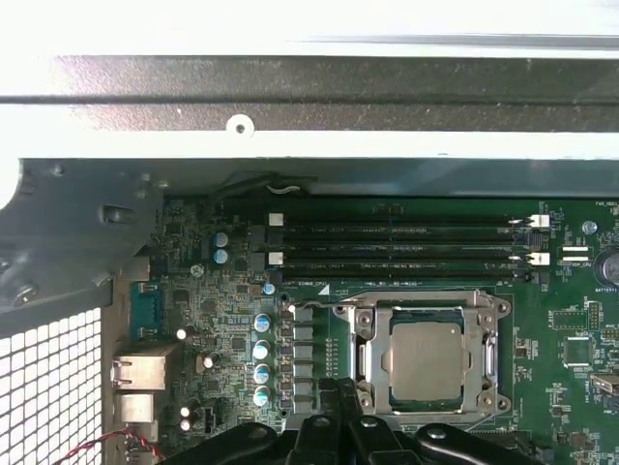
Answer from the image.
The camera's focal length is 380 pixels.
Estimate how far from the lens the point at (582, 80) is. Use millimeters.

It's roughly 70 mm from the lens.

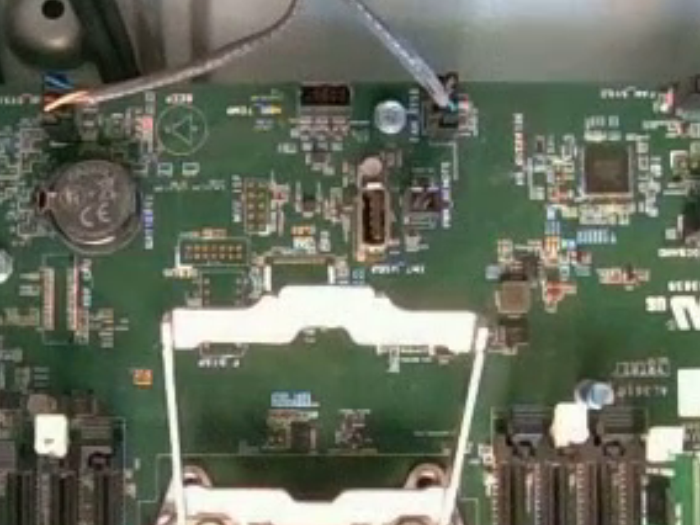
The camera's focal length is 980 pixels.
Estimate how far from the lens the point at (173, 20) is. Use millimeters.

It's roughly 260 mm from the lens.

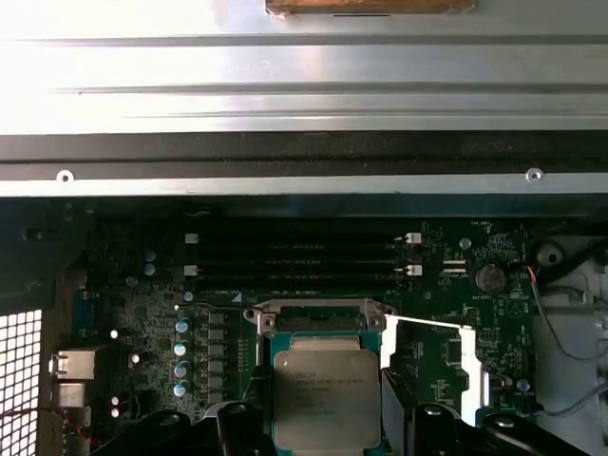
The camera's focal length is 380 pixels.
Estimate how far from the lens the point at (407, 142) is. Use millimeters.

It's roughly 108 mm from the lens.

